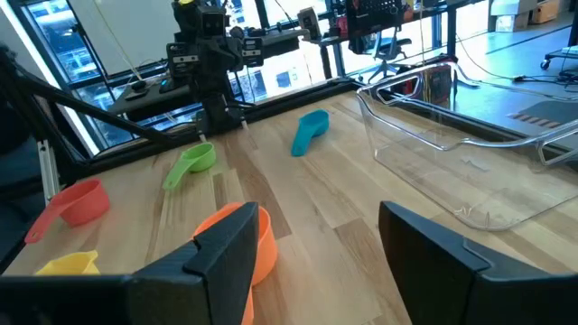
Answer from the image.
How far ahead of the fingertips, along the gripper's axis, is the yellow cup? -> 0.183 meters
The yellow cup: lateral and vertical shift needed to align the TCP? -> 0.272 meters to the left, 0.178 meters down
